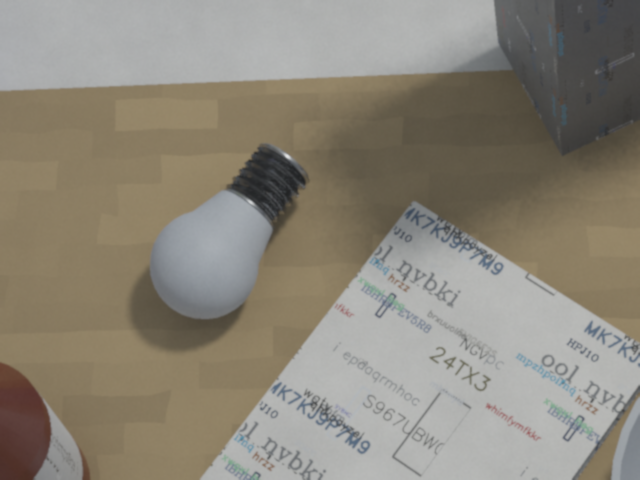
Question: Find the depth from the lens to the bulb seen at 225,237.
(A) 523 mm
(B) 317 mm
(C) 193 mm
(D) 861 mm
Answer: D

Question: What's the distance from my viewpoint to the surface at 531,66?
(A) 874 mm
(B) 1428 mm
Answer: A

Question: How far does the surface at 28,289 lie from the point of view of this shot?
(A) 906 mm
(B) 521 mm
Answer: A

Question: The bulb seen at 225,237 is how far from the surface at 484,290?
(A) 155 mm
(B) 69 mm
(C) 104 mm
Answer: C

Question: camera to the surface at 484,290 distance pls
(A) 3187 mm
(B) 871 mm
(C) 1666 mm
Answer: B

